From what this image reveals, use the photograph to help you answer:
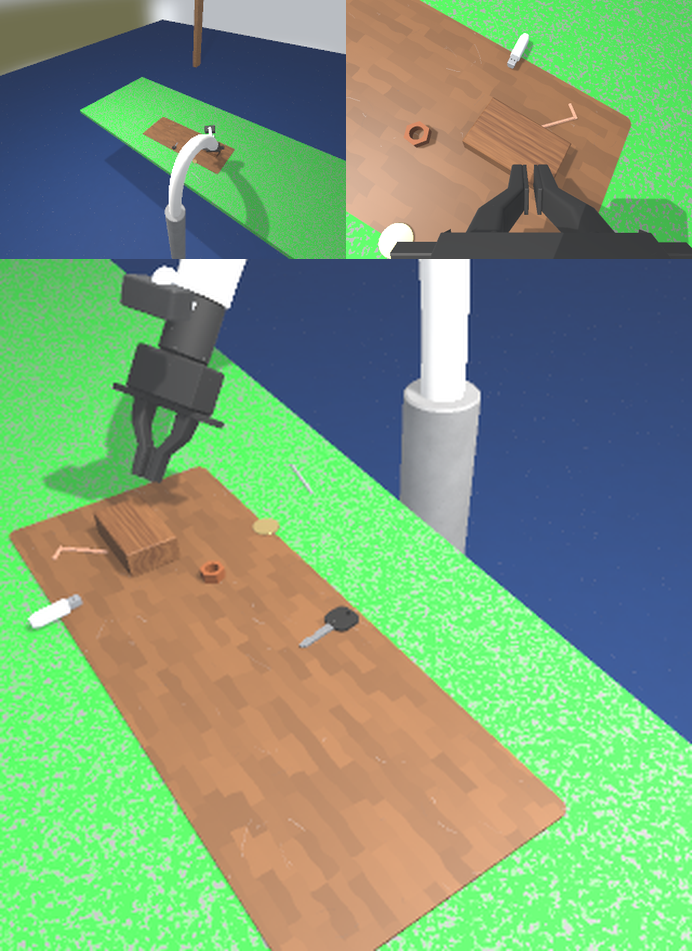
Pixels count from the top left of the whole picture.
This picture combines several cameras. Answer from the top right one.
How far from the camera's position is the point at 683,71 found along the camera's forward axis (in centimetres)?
27.7

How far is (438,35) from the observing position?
0.236 metres

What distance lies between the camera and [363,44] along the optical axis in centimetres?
21.9

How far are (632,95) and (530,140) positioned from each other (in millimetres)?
146

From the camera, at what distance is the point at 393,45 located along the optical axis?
224 millimetres

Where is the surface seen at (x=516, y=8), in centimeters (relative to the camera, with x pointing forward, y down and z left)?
(26.8, -15.0, 0.2)

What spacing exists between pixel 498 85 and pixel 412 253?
176 mm

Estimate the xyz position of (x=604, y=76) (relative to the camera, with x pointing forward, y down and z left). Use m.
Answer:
(0.256, -0.063, -0.100)

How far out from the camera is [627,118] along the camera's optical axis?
0.240 meters

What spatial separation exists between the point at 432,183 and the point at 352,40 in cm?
16.9

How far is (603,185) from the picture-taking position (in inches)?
8.37

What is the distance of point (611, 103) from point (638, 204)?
10.6cm

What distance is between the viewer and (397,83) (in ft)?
0.696

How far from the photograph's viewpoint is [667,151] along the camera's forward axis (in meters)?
0.238

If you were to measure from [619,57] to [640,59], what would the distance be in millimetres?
28

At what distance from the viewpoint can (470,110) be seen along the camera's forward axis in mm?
215

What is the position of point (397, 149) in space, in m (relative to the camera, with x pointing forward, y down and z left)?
(0.194, 0.017, 0.108)
